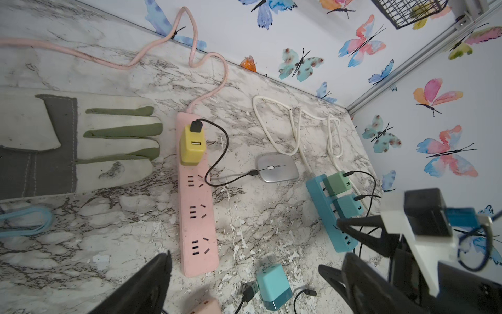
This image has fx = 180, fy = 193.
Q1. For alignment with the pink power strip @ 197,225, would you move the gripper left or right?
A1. Left.

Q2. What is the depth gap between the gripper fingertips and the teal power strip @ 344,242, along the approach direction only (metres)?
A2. 0.192 metres.

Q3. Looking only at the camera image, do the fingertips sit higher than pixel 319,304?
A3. Yes.

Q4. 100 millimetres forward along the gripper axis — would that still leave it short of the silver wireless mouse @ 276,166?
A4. Yes.

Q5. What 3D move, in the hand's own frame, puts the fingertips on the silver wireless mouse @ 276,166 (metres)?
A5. Right by 0.048 metres / down by 0.088 metres / forward by 0.258 metres.

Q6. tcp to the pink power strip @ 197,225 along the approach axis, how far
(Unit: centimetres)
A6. 11.1 centimetres.

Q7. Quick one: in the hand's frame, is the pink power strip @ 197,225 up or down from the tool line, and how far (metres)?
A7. Down by 0.091 metres.

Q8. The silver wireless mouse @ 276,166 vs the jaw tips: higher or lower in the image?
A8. Higher.

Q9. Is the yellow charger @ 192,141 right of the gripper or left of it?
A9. Left.

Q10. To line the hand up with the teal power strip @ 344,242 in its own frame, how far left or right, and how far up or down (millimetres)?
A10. Right by 189 millimetres / down by 221 millimetres.

